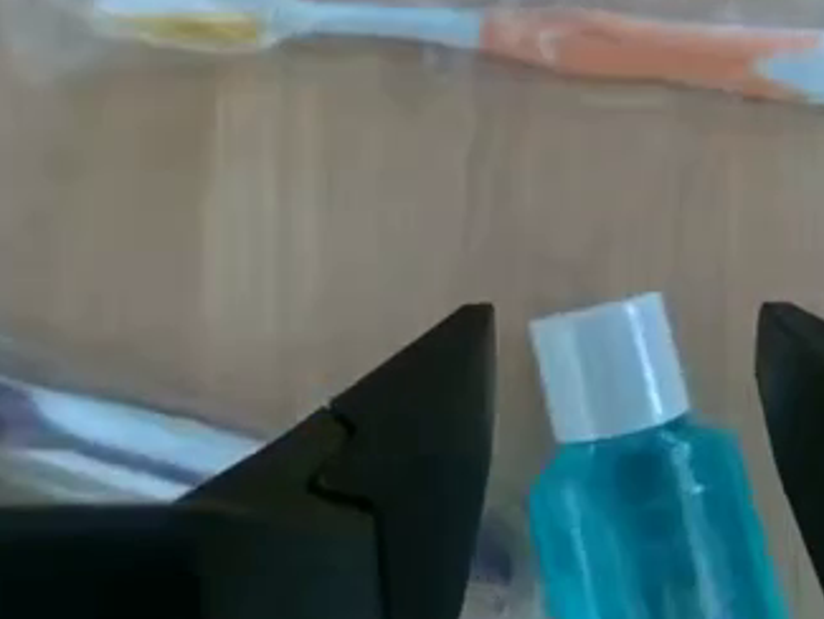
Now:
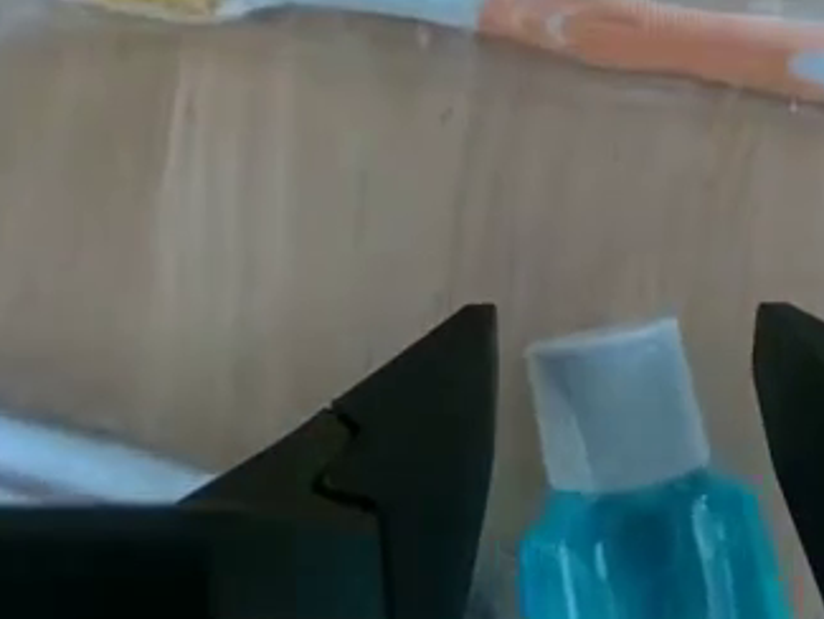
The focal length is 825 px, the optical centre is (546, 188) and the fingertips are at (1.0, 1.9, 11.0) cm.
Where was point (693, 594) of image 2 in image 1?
[682, 522]
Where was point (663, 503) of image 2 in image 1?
[652, 444]
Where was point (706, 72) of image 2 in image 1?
[679, 77]
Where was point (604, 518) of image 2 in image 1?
[602, 459]
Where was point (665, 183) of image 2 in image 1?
[647, 175]
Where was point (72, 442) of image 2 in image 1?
[151, 419]
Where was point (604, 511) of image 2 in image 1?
[602, 453]
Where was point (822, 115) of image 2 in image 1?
[785, 110]
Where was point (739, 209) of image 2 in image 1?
[713, 195]
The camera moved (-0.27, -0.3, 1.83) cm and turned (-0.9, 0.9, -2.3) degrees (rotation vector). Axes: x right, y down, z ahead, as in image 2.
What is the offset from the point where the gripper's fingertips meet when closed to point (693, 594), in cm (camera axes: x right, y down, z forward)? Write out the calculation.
Same point in image 1: (682, 522)
Lens distortion: small
With the camera's turn undone = (682, 522) rotated by (0.9, -0.9, 2.3) degrees = (655, 511)
Parallax in y = 511 - 594 = -83 px
Pixels from centre = 511 - 188 = 323 px
Depth = (focal length × move down - pixels from centre × move ahead) / parallax = (825 × (-0.3) - 323 × 1.83) / (-83) = (-247.5 - 591.09) / (-83) = -838.59 / (-83) = 10.1 cm
Right of the camera = (x - centre x) × depth / focal length = (693 - 546) × 10.1 / 825 = 1.8 cm
Down from the camera = (y - centre y) × depth / focal length = (594 - 188) × 10.1 / 825 = 5.0 cm
Offset = (right, down, depth) - fingertips = (1.8, 5.0, 10.1) - (1.0, 1.9, 11.0) = (0.8, 3.1, -0.9) cm
If I closed now, would that point be between the fingertips? no
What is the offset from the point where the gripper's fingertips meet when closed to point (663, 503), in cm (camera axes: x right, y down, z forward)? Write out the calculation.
Same point in image 1: (652, 444)
Lens distortion: small
With the camera's turn undone = (652, 444) rotated by (0.9, -0.9, 2.3) degrees = (628, 433)
Parallax in y = 433 - 503 = -70 px
Pixels from centre = 433 - 188 = 245 px
Depth = (focal length × move down - pixels from centre × move ahead) / parallax = (825 × (-0.3) - 245 × 1.83) / (-70) = (-247.5 - 448.35) / (-70) = -695.85 / (-70) = 9.9 cm
Right of the camera = (x - centre x) × depth / focal length = (663 - 546) × 9.9 / 825 = 1.4 cm
Down from the camera = (y - centre y) × depth / focal length = (503 - 188) × 9.9 / 825 = 3.8 cm
Offset = (right, down, depth) - fingertips = (1.4, 3.8, 9.9) - (1.0, 1.9, 11.0) = (0.4, 1.9, -1.1) cm
If I closed now, would that point be between the fingertips? maybe
